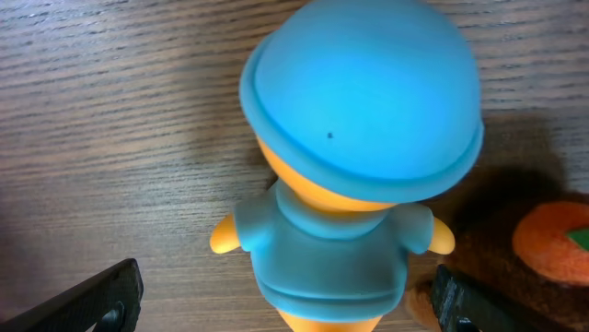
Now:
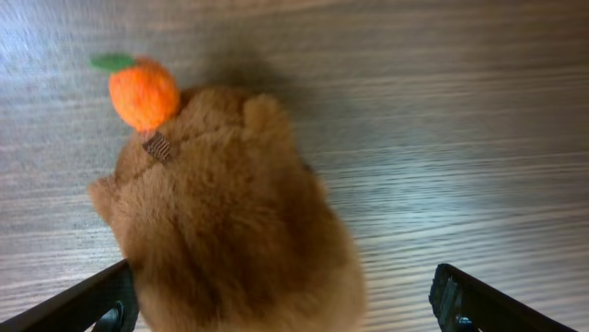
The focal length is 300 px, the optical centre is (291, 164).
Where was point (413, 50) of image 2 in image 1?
out of view
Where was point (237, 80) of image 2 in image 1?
[561, 169]
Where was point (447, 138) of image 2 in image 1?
out of view
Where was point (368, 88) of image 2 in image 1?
out of view
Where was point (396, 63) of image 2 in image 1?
out of view
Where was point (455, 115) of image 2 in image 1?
out of view
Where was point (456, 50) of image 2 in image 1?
out of view
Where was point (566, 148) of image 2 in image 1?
out of view
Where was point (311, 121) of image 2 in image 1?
out of view
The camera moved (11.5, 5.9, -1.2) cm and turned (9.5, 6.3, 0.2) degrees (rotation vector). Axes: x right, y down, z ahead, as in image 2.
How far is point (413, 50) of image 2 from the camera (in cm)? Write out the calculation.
In image 1: out of view, so can't triangulate
Estimated depth ≈ 13.6 cm
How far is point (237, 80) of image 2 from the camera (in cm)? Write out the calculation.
In image 1: (561, 169)
Lens distortion: small
Without the rotation = (561, 169) rotated by (-9.5, -6.3, -0.2) degrees = (510, 216)
Parallax in x = 510 − 237 = 273 px
Pixels from centre = 510 − 291 = 219 px
Depth = (focal length × move right − pixels from centre × move ahead) ÷ parallax = (300 × 11.5 − 219 × (-1.2)) ÷ 273 = (3450 − (-262.8)) ÷ 273 = 3712.8 ÷ 273 = 13.6 cm
